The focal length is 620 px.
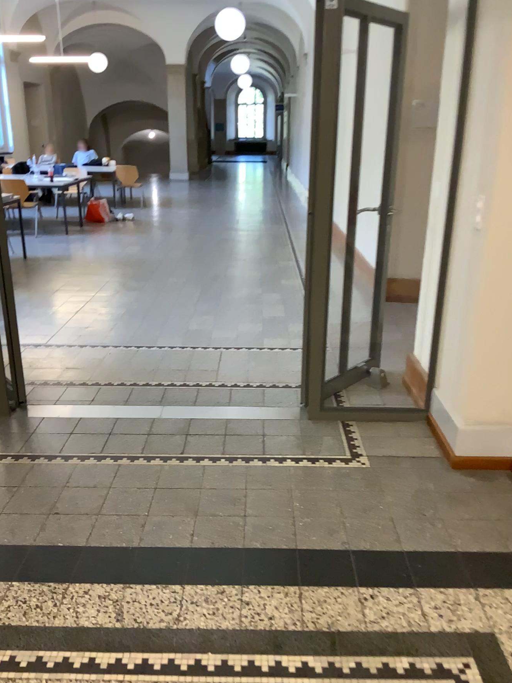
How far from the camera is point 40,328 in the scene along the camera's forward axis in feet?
15.4

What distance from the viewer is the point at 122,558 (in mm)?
2267

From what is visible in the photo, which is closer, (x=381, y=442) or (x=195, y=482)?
(x=195, y=482)

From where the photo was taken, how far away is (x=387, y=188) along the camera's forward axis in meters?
3.56

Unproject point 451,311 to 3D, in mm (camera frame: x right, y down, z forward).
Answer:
(962, -149, 3052)

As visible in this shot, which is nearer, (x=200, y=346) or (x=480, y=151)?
(x=480, y=151)

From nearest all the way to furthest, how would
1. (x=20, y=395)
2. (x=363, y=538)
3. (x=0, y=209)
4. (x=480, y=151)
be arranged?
(x=363, y=538) → (x=480, y=151) → (x=0, y=209) → (x=20, y=395)

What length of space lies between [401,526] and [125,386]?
1.94m

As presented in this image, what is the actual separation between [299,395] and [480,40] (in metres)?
1.96

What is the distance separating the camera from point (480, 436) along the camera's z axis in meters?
2.89

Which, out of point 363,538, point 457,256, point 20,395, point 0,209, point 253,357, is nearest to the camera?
point 363,538

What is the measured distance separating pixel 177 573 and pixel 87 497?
0.65 m

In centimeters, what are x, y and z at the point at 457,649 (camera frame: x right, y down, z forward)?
(62, 94, 191)

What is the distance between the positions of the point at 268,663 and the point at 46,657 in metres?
0.66

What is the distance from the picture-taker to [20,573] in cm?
219

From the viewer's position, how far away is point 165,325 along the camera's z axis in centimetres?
482

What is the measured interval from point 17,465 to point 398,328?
10.4 feet

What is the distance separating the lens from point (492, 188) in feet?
8.40

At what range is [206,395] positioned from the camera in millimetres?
3670

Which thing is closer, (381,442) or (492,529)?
(492,529)

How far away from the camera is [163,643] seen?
191 centimetres

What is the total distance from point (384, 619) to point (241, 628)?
464 mm

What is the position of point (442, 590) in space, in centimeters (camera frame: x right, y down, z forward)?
(64, 86, 215)
